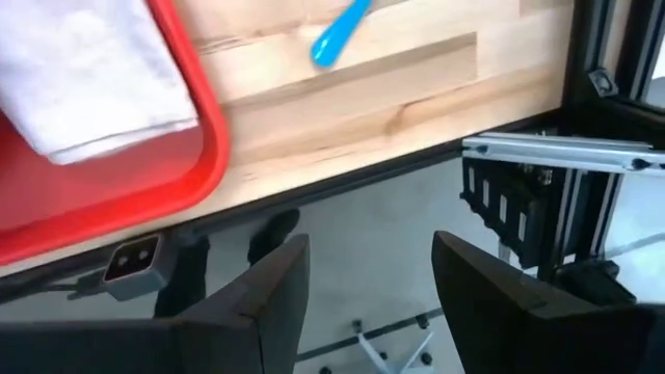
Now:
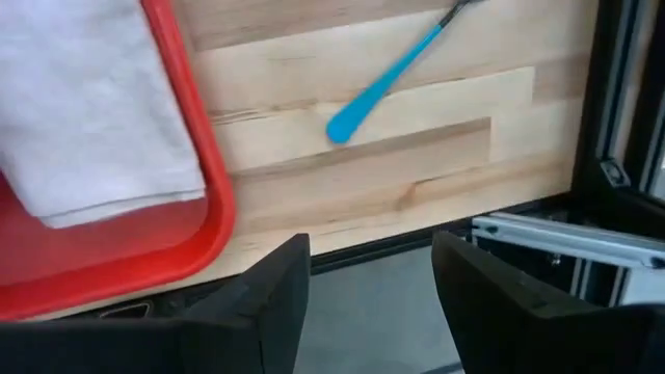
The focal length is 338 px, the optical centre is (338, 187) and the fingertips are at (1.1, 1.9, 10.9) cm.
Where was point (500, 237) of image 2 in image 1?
[489, 156]
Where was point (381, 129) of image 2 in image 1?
[366, 50]
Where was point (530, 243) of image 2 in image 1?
[519, 159]
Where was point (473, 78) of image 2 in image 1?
out of view
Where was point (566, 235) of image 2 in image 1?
[556, 148]
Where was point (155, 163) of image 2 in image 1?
[147, 96]
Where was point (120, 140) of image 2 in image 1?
[110, 75]
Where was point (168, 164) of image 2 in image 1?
[159, 96]
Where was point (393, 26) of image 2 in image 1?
out of view
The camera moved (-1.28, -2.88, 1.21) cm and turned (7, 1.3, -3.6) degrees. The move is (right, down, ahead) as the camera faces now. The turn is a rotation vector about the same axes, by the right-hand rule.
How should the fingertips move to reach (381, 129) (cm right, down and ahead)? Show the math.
Match in image 1: (366, 50)
Lens distortion: small
Without the rotation = (366, 50) rotated by (-7, -1.3, 3.6) degrees = (364, 98)
Parallax in y = 98 − 129 = -31 px
Pixels from centre = 98 − 187 = -89 px
Depth = (focal length × move down − pixels from centre × move ahead) / parallax = (338 × (-2.88) − (-89) × 1.21) / (-31) = (-973.44 − (-107.69)) / (-31) = -865.75 / (-31) = 27.9 cm
Right of the camera = (x − centre x) × depth / focal length = (381 − 338) × 27.9 / 338 = 3.5 cm
Down from the camera = (y − centre y) × depth / focal length = (129 − 187) × 27.9 / 338 = -4.8 cm
From the fingertips = (right, down, depth) − fingertips = (3.5, -4.8, 27.9) − (1.1, 1.9, 10.9) = (2.4, -6.7, 17.0) cm
Would the fingertips close on that exact spot? no
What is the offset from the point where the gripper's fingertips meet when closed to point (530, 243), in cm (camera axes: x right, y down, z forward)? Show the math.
Match in image 1: (519, 159)
Lens distortion: small
Without the rotation = (519, 159) rotated by (-7, -1.3, 3.6) degrees = (509, 211)
Parallax in y = 211 − 243 = -32 px
Pixels from centre = 211 − 187 = 24 px
Depth = (focal length × move down − pixels from centre × move ahead) / parallax = (338 × (-2.88) − 24 × 1.21) / (-32) = (-973.44 − 29.04) / (-32) = -1002.48 / (-32) = 31.3 cm
Right of the camera ≈ 18.0 cm
Down from the camera ≈ 5.3 cm
From the fingertips = (right, down, depth) − fingertips = (18.0, 5.3, 31.3) − (1.1, 1.9, 10.9) = (16.9, 3.4, 20.4) cm
Would the fingertips close on that exact spot? no
